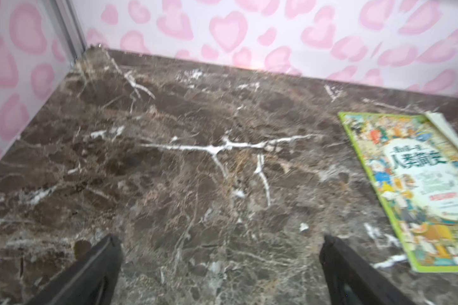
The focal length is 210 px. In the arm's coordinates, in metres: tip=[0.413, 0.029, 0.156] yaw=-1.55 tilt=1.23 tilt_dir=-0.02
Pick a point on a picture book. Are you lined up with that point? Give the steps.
Picture book: pixel (435, 190)
Going straight down, the gripper lands at: (203, 296)
Offset right in the picture: about 0.318 m
Offset up in the picture: about 0.113 m
Picture right, in the arm's axes = (cos(yaw), sin(yaw)) = (cos(-1.55), sin(-1.55)) = (0.021, -1.000)
Picture up, in the arm's axes = (-sin(yaw), cos(yaw)) = (1.000, 0.021)
Move = offset right * picture right + offset up * picture up = 0.318 * (0.021, -1.000) + 0.113 * (1.000, 0.021) = (0.120, -0.316) m
New position = tip + move = (0.413, 0.029) + (0.120, -0.316) = (0.533, -0.287) m
Length of the move = sqrt(0.120^2 + (-0.316)^2) = 0.338 m
Lined up (within 0.02 m)? 0.338 >= 0.02, so no
